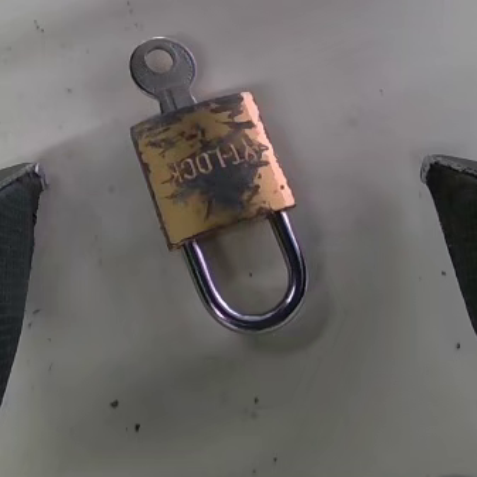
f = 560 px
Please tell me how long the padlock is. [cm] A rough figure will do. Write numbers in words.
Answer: Six centimetres
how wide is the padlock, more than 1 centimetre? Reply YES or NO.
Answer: YES
